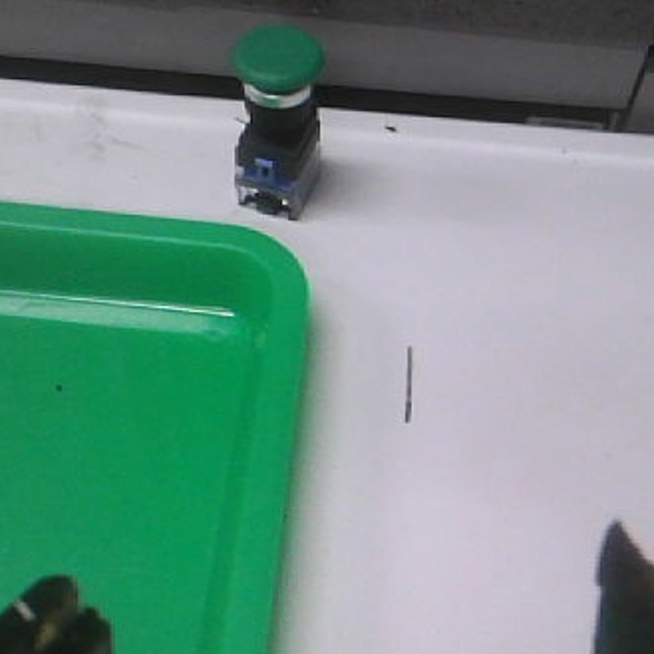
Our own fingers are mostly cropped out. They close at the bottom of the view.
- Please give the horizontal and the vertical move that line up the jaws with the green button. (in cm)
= 2.5 to the left, 5.1 up
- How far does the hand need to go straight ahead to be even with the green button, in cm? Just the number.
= 31.8
